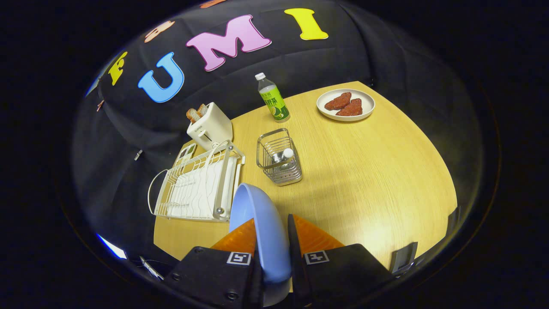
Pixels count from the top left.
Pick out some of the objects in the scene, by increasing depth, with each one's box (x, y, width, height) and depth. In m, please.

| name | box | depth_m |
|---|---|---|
| white plate | [317, 89, 58, 32] | 0.364 |
| brown meat piece | [336, 98, 26, 18] | 0.365 |
| green bottle | [255, 73, 35, 50] | 0.379 |
| brown meat piece | [325, 92, 26, 18] | 0.411 |
| white dish rack | [148, 140, 97, 81] | 0.414 |
| white toaster | [187, 102, 46, 49] | 0.450 |
| bread slice | [186, 108, 14, 16] | 0.453 |

